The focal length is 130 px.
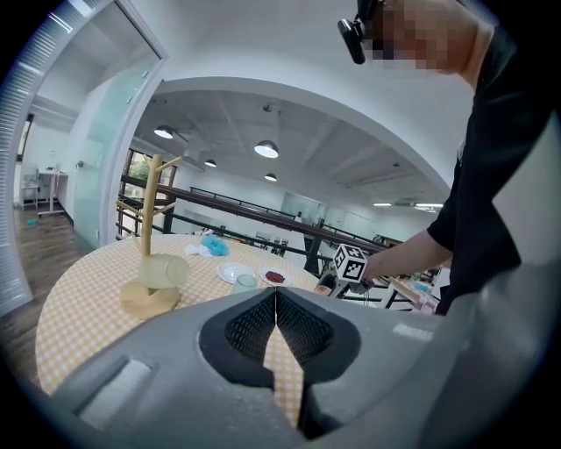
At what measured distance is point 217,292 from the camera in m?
0.368

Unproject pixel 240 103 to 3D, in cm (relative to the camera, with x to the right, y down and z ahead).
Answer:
(-94.8, -309.7, 272.5)

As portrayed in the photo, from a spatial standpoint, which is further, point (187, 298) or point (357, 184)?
point (357, 184)

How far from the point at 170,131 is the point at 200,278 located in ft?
13.347

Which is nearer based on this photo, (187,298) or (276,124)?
(187,298)

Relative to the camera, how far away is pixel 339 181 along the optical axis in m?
6.033

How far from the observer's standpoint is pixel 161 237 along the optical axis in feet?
1.835

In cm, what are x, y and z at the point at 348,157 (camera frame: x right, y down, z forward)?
(253.2, -229.3, 409.5)

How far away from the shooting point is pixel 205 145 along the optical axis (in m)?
4.141

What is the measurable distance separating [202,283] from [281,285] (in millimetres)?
301

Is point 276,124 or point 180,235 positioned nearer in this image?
point 180,235

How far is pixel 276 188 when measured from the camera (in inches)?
251.29

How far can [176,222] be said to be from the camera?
4.853m

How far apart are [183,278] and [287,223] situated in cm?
88.1

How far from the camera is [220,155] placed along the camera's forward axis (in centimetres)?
575.4

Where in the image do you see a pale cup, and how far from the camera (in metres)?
[165, 271], 0.188 metres

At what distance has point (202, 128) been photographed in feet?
13.144

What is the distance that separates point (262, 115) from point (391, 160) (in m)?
4.015
